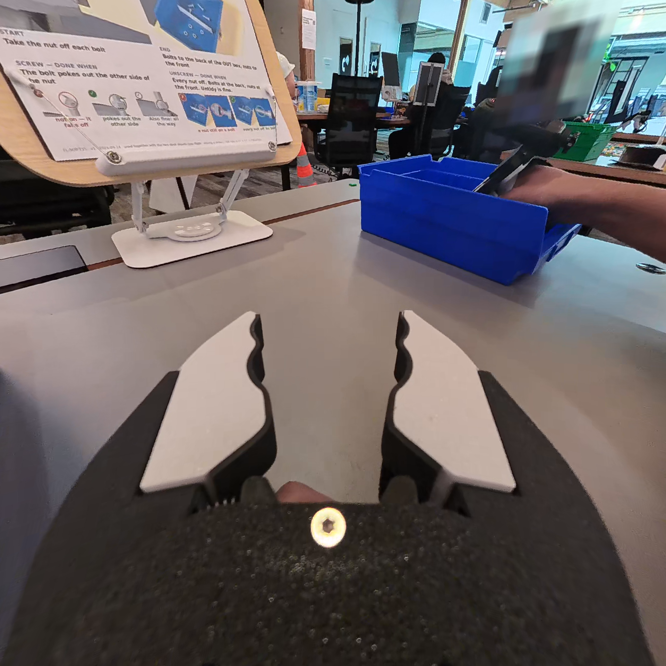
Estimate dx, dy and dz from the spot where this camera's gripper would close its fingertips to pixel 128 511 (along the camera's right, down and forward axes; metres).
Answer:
(-0.039, 0.044, -0.089)

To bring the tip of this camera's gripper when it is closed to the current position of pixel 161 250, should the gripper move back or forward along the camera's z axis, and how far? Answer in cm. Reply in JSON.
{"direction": "forward", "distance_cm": 27.4}

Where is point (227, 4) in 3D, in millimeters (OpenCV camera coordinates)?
(-135, -421, 358)

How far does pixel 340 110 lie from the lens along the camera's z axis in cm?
239.2

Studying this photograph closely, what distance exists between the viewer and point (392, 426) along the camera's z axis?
7.2cm

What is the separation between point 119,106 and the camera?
0.968 feet

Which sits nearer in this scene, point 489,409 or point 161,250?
point 489,409

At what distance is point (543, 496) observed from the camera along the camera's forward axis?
0.057 meters

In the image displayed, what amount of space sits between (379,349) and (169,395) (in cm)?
21.1

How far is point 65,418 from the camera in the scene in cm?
20.6

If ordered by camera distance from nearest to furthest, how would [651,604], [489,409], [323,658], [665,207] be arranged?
[323,658] < [489,409] < [651,604] < [665,207]

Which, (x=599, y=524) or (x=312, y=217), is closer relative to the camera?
(x=599, y=524)

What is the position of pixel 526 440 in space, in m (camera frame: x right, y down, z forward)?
(0.047, 0.026, 0.068)

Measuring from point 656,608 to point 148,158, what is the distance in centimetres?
50.0

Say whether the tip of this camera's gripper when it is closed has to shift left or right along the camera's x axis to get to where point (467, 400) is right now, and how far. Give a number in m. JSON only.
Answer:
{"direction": "right", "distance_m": 0.039}

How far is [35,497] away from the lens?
16.6 cm

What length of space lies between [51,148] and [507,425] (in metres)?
0.420

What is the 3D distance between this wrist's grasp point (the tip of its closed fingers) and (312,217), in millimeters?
474

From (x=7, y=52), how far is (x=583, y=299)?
25.40 inches

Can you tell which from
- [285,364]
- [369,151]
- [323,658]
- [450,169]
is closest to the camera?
[323,658]

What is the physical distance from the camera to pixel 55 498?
16.6cm

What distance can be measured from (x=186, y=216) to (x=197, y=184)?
367.6 cm

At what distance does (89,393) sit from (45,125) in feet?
0.850

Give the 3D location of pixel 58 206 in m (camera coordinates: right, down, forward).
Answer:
(-1.302, -0.600, 1.327)

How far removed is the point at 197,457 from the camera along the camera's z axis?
0.064 m

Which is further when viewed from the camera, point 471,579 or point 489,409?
point 489,409

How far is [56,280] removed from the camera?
13.89 inches
